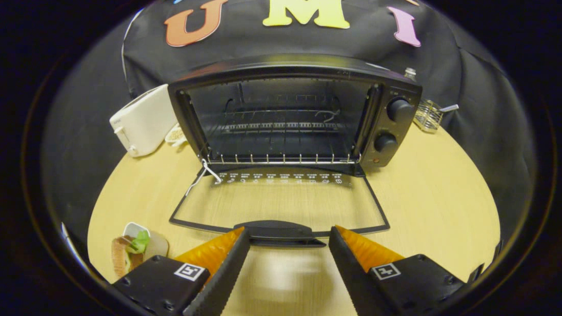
> What distance separates the round wooden table at (429, 200) from the camera (inches)?
8.4 in
> Which one's nearer, the spot at pixel (201, 127) or the spot at pixel (383, 134)?
the spot at pixel (383, 134)
> distance camera the spot at pixel (159, 126)
Give it in inches.
14.4 in
